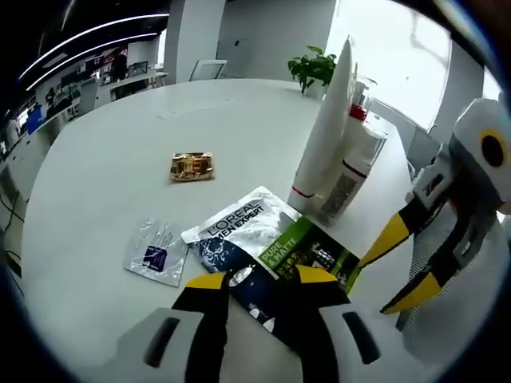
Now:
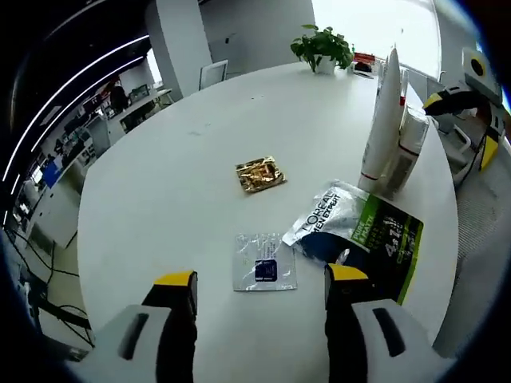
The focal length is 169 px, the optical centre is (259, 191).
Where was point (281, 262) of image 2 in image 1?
[171, 256]
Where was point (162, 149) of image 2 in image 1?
[127, 125]
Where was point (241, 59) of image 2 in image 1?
[243, 65]
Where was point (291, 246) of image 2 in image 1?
[188, 245]
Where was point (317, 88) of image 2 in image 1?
[297, 106]
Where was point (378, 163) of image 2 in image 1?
[312, 177]
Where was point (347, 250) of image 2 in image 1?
[249, 269]
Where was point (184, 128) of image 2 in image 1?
[154, 111]
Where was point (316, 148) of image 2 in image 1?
[261, 157]
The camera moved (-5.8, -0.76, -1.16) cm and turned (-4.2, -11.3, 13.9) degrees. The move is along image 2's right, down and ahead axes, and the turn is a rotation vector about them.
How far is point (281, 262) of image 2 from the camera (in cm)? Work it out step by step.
In image 1: (171, 256)
Lens distortion: too large to triangulate
Depth by eye ≈ 15.9 cm
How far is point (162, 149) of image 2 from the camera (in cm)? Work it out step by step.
In image 1: (127, 125)
Lens distortion: too large to triangulate
Depth by eye ≈ 37.7 cm
